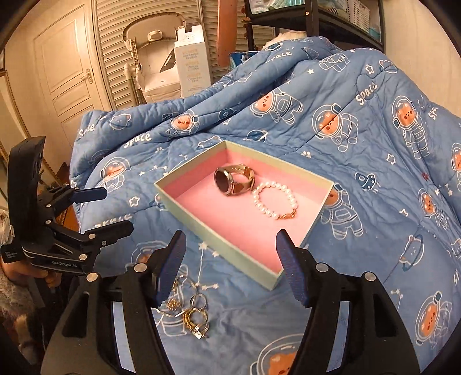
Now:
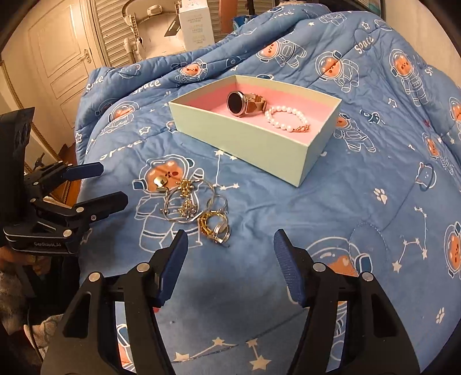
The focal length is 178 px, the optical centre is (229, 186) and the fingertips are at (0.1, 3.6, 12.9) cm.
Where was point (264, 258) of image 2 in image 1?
[233, 348]
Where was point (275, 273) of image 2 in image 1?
[241, 358]
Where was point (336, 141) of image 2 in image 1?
[322, 228]
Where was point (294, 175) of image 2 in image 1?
[269, 280]
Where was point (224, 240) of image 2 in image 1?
[203, 333]
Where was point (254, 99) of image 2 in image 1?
[242, 173]
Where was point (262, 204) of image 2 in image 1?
[236, 308]
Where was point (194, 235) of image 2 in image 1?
[180, 326]
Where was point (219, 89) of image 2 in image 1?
[208, 159]
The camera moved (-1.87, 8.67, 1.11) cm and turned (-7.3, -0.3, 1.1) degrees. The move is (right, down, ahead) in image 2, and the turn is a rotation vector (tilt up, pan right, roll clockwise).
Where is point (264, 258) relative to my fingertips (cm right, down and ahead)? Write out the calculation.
Match in image 1: (233, 348)
Lens distortion: too large to triangulate
Depth: about 12.6 cm
Right of the camera: about 2.6 cm
Down from the camera: about 5.5 cm
From the fingertips = (right, down, depth) - fingertips = (2.6, 5.5, 12.6) - (0.1, 3.6, 12.9) = (2.5, 1.9, -0.3) cm
Between the fingers? maybe
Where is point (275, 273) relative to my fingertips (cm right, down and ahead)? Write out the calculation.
Match in image 1: (241, 358)
Lens distortion: too large to triangulate
Depth: about 11.7 cm
Right of the camera: about 3.3 cm
Down from the camera: about 6.4 cm
From the fingertips = (right, down, depth) - fingertips = (3.3, 6.4, 11.7) - (0.1, 3.6, 12.9) = (3.2, 2.8, -1.2) cm
Between the fingers? no
